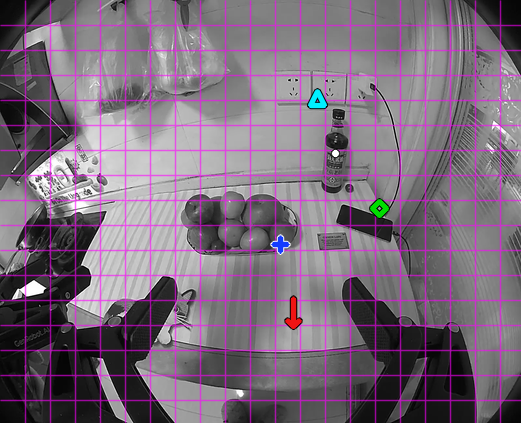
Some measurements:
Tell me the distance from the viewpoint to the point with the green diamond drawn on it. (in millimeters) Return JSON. {"value_mm": 505}
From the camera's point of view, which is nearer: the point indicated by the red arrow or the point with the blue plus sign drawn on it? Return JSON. {"value": "point indicated by the red arrow"}
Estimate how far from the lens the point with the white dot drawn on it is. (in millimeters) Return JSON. {"value_mm": 464}
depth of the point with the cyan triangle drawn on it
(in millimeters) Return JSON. {"value_mm": 413}
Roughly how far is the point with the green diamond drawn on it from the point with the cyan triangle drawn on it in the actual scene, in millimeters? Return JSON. {"value_mm": 342}
